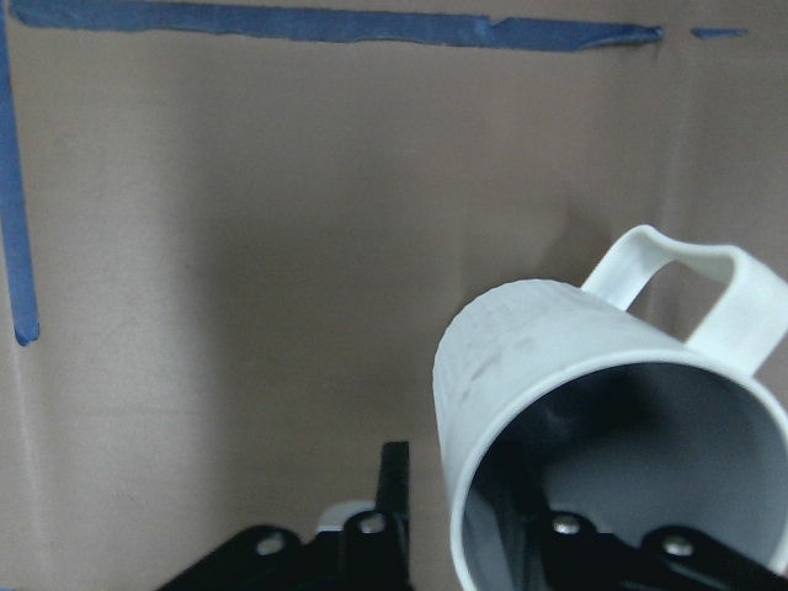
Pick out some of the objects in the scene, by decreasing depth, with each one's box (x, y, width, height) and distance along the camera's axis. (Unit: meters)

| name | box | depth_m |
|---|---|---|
| blue tape strip | [0, 0, 39, 346] | 0.214 |
| blue tape strip | [691, 27, 58, 14] | 0.202 |
| blue tape strip | [11, 0, 651, 52] | 0.199 |

